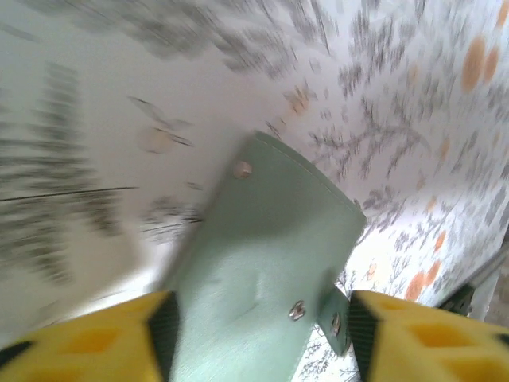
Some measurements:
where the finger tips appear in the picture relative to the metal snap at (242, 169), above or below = below
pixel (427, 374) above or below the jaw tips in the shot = below
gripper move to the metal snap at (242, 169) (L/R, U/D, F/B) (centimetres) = left: 0.7, then up: 2.8, then forward: 4.0
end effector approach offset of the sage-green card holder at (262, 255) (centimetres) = 3.0
